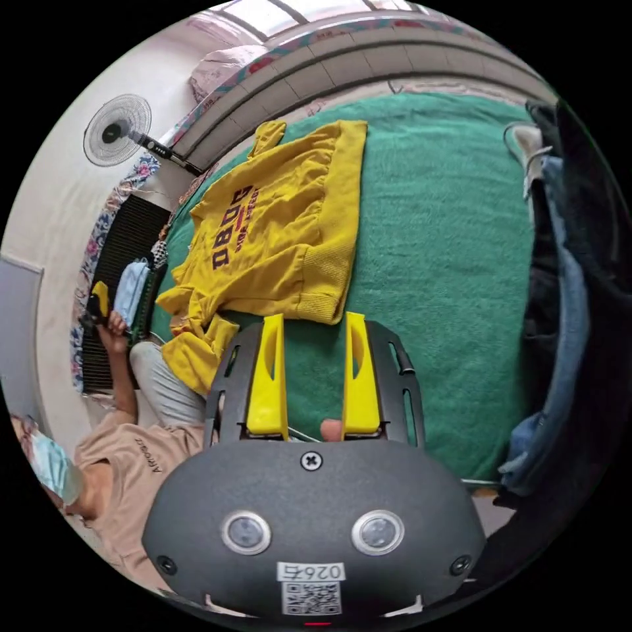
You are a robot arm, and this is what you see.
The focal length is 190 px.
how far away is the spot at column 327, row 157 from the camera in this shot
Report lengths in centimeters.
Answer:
I'd say 33 cm.
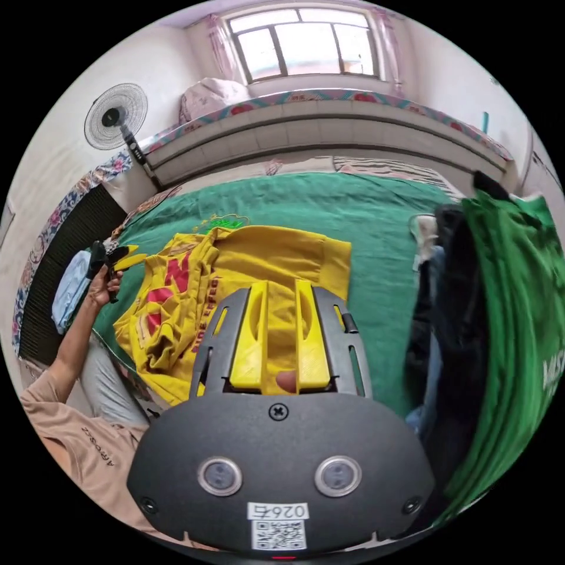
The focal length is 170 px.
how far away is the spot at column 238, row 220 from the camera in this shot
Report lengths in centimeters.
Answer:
I'd say 62 cm.
